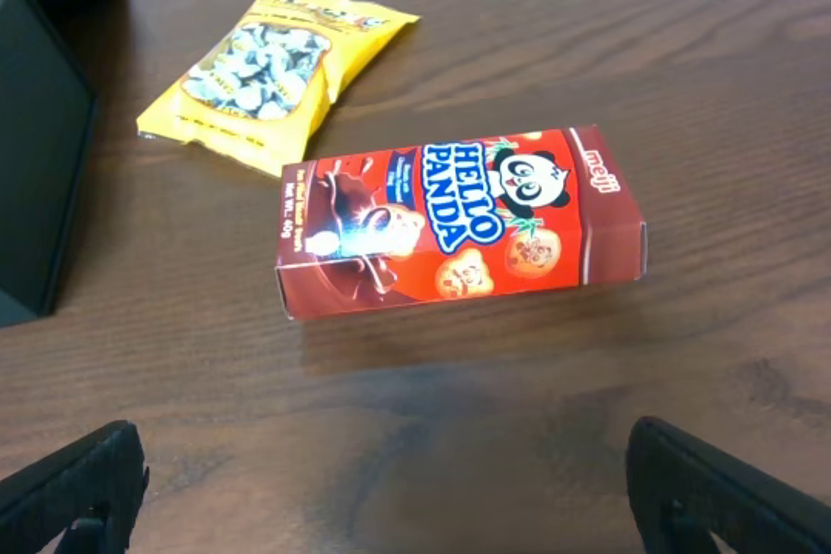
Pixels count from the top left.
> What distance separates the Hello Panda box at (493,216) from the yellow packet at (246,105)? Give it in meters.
0.164 m
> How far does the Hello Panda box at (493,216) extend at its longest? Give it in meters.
0.137 m
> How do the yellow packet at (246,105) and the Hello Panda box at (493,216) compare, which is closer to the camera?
the Hello Panda box
